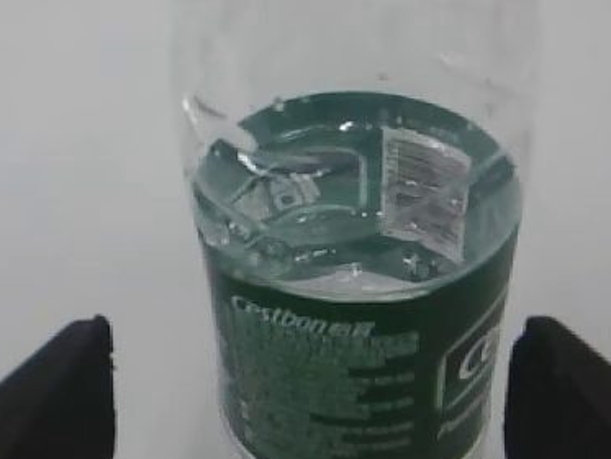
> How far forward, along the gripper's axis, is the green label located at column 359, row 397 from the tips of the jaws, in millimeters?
About 9 mm
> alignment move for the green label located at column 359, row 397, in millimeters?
9 mm right, then 17 mm down
